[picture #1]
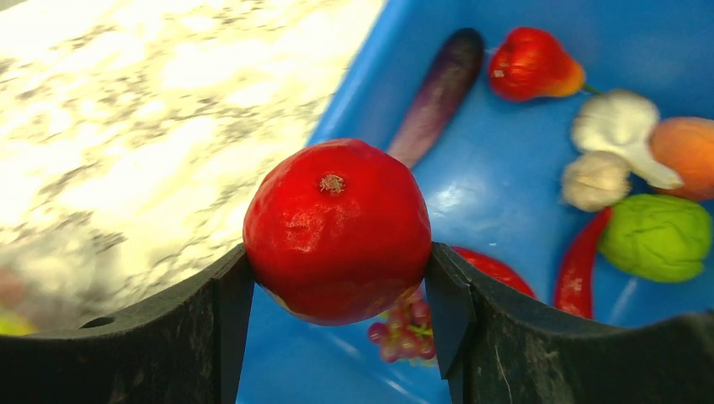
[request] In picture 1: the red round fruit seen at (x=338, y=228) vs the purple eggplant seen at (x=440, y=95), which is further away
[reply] The purple eggplant is more distant.
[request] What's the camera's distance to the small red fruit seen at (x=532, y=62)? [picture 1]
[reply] The small red fruit seen at (x=532, y=62) sits about 285 mm away.
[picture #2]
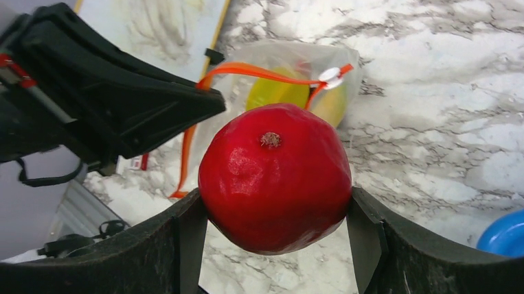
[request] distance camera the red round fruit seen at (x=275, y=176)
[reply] 111 mm.
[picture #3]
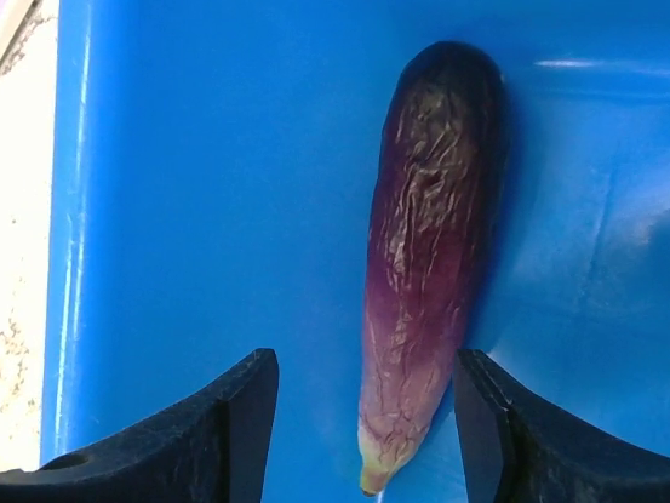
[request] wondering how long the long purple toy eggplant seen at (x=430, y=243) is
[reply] My estimate is 156 mm.
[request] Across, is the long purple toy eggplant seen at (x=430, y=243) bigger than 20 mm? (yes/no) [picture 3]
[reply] yes
